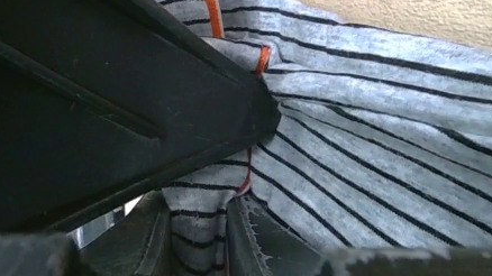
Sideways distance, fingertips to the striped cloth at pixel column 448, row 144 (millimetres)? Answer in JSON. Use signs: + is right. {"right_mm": 44}
